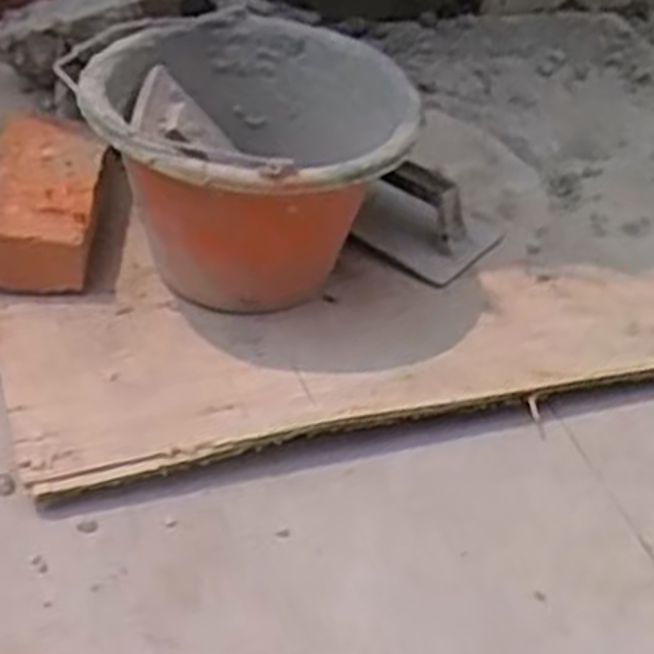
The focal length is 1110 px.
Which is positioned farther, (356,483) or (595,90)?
(595,90)

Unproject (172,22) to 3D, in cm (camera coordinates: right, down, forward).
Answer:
(-13.0, -25.5, 95.0)

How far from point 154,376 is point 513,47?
0.692 meters

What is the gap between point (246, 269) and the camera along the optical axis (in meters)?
0.893

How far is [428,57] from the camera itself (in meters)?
1.274

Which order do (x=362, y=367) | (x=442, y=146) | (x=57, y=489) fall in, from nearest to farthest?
(x=57, y=489) → (x=362, y=367) → (x=442, y=146)

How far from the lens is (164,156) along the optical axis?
0.772m

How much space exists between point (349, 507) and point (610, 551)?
184 millimetres

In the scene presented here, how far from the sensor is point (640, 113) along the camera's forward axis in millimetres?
1225

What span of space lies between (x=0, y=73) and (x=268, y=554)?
23.69 inches

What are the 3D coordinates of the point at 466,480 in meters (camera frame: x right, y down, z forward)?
(0.101, 0.111, 0.797)

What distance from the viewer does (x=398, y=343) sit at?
0.900 metres

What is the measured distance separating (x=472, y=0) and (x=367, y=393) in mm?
721

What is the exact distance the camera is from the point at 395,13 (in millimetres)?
1339

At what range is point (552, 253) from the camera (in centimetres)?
102.6

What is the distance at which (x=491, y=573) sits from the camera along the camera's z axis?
0.743 m

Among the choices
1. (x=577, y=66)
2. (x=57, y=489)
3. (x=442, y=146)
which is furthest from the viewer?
(x=577, y=66)

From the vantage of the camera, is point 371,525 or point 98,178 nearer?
point 371,525

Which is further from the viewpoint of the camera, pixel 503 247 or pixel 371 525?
pixel 503 247

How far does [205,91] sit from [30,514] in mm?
406

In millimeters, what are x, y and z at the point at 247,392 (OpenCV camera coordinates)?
(-59, 49, 821)

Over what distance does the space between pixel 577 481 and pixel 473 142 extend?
466mm

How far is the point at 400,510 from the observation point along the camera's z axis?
76.8 cm
